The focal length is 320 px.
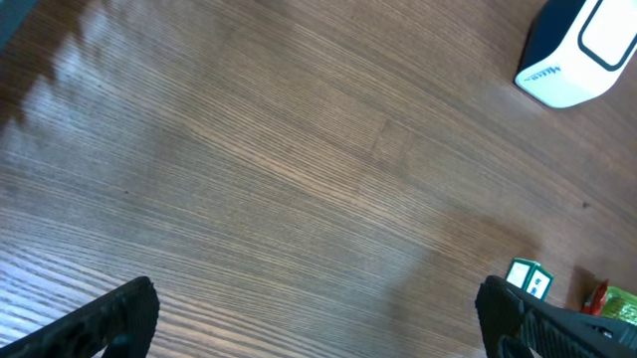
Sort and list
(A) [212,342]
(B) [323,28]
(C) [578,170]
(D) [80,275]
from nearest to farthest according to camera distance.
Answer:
1. (D) [80,275]
2. (A) [212,342]
3. (B) [323,28]
4. (C) [578,170]

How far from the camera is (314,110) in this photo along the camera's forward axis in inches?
11.76

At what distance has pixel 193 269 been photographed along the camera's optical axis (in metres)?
0.260

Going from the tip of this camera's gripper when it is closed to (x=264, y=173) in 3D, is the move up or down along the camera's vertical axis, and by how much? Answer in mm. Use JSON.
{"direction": "up", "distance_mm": 39}

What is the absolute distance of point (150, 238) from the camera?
25.0cm

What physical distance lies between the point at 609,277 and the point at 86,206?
607mm

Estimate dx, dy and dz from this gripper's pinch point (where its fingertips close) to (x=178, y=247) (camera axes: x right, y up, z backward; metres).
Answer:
(-0.112, -0.020, -0.161)

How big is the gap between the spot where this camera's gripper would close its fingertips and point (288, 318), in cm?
21.1

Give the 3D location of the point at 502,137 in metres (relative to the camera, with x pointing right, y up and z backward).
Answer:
(0.212, 0.049, -0.375)

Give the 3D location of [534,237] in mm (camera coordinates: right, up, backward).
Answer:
(260, -69, -388)

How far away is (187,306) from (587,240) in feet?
1.593

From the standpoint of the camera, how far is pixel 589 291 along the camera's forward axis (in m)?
0.418

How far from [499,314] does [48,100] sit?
0.300 meters

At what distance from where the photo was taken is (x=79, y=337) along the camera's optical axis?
0.065m

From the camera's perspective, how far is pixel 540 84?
0.366 m

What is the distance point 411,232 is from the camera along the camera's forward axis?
0.329 metres

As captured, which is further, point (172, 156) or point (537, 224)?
point (537, 224)

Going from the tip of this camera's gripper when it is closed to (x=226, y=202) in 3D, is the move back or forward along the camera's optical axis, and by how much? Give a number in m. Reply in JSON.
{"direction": "forward", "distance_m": 0.175}

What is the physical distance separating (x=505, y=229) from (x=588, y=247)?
0.150 metres

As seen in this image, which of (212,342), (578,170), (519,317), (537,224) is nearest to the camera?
(519,317)

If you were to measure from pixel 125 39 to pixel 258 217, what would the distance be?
6.89 inches

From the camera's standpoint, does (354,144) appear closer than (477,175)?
Yes

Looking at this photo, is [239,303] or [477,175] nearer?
[239,303]

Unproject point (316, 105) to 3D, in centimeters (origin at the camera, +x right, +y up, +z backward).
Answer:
(-0.4, 6.9, -30.0)

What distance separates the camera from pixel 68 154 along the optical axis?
0.769 ft

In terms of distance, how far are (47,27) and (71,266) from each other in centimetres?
17.5

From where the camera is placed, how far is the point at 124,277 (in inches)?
9.60
